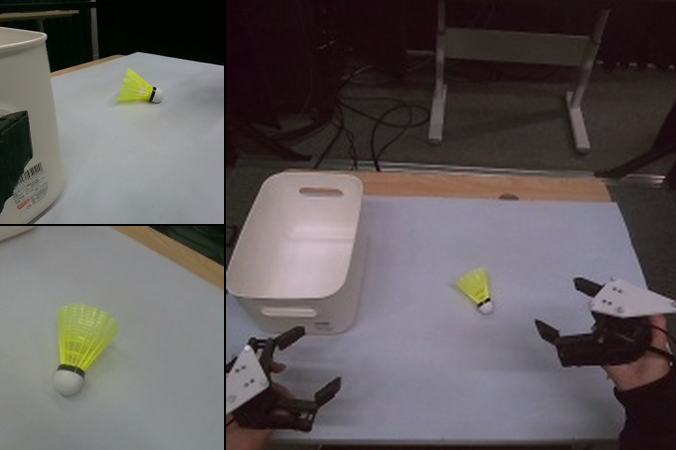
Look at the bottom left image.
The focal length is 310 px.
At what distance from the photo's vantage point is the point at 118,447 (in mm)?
271

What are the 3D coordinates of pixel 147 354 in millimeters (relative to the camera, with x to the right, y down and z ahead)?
(37, 18, 352)

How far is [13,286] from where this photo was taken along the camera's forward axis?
0.379 m

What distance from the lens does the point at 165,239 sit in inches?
22.65

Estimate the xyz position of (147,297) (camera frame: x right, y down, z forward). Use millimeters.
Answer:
(45, -54, 420)

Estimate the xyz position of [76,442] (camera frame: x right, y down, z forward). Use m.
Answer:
(-0.031, 0.089, 0.265)

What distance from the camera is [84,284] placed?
412 mm

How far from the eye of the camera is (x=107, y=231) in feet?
1.695

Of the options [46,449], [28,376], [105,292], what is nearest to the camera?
[46,449]

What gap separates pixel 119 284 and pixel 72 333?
157 millimetres

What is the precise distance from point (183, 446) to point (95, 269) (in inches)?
10.23

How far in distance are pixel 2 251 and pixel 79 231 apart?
137 mm

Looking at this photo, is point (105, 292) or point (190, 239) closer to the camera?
point (105, 292)

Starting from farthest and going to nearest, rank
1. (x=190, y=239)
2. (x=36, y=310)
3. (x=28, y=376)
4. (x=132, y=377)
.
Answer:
(x=190, y=239), (x=36, y=310), (x=132, y=377), (x=28, y=376)

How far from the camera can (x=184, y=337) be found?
382 mm

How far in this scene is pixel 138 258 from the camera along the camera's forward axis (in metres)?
0.479

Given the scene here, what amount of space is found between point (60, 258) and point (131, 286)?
10.9 centimetres

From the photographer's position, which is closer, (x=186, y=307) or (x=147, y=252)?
(x=186, y=307)

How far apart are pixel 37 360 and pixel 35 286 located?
0.384ft

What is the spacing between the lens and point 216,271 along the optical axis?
0.535m

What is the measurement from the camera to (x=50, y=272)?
1.361 feet

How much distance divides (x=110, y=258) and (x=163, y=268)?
0.080 m

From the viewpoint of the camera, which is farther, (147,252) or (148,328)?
(147,252)
